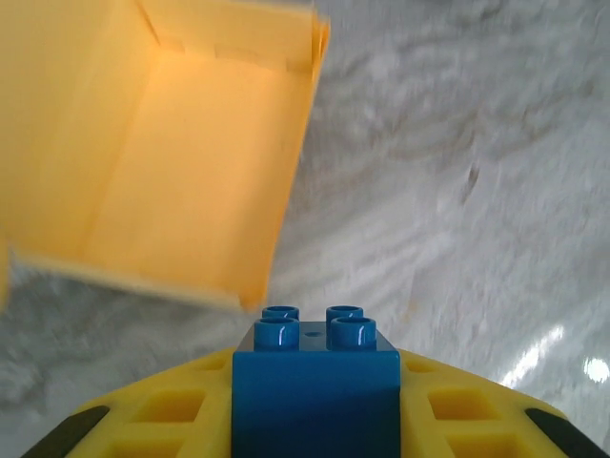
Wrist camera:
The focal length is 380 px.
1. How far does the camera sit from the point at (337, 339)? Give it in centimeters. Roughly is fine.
~7 centimeters
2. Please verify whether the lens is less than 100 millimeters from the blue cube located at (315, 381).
yes
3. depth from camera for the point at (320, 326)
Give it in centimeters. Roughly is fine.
~9 centimeters
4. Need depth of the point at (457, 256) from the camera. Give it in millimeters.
~202 millimeters
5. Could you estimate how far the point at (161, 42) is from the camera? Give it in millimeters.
~227 millimeters
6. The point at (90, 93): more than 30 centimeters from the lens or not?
no
